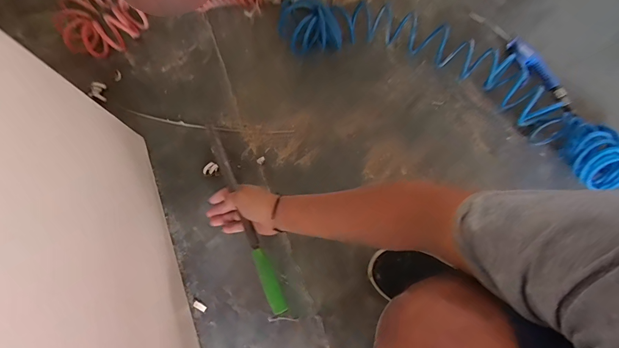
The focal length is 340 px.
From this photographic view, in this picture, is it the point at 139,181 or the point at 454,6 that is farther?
the point at 454,6

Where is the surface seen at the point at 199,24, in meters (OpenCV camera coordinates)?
(-0.237, -0.321, 0.724)

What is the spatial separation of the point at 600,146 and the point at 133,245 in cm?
79.1

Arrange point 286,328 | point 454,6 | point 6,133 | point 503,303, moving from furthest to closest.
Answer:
1. point 454,6
2. point 286,328
3. point 6,133
4. point 503,303

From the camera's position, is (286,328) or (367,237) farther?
(286,328)

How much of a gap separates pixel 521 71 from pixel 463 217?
57.9cm

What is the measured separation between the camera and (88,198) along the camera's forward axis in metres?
0.45

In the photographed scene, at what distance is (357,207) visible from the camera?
42.1cm

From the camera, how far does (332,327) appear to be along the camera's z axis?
58.4 cm

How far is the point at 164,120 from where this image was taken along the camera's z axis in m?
0.67

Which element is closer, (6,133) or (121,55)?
(6,133)

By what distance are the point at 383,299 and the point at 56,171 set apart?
53.1cm

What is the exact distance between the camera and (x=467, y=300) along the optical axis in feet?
0.85

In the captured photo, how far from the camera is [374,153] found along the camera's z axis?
667 mm

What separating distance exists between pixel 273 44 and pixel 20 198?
0.50 metres

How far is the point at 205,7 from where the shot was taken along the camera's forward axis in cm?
72.3

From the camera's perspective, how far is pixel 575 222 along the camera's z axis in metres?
0.22

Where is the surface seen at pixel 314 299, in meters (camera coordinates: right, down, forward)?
(0.009, 0.222, 0.598)

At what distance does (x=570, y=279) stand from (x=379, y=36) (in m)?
0.63

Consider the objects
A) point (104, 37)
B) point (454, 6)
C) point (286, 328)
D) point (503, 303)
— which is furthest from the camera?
point (454, 6)

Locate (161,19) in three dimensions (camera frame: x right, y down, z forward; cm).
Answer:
(-32.2, -33.6, 73.2)

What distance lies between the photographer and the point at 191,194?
63.2 centimetres

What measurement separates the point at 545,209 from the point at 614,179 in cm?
53.3
